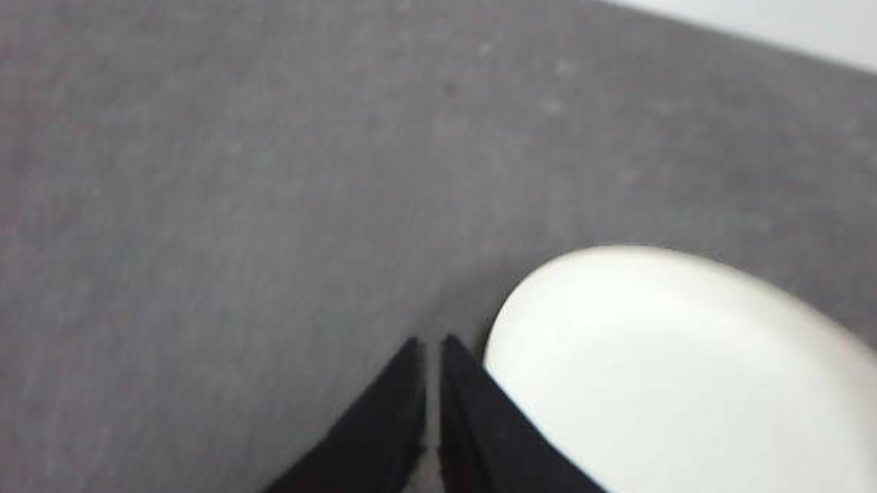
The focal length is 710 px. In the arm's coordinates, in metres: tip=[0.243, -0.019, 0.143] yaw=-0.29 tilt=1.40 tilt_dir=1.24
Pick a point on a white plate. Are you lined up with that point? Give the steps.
White plate: pixel (739, 421)
Spot straight below the gripper: below the picture
Error right in the picture ≈ 0.160 m
Error up in the picture ≈ 0.120 m
Picture right, in the arm's axes = (cos(yaw), sin(yaw)) = (cos(-0.29), sin(-0.29)) = (0.958, -0.286)
Picture up, in the arm's axes = (-sin(yaw), cos(yaw)) = (0.286, 0.958)
Move = error right × picture right + error up × picture up = 0.160 × (0.958, -0.286) + 0.120 × (0.286, 0.958) = (0.188, 0.069) m
New position = tip + move = (0.243, -0.019) + (0.188, 0.069) = (0.431, 0.050) m
Length of the move = √(0.188² + 0.069²) = 0.200 m
Lined up (within 0.02 m)? 0.200 ≥ 0.02, so no
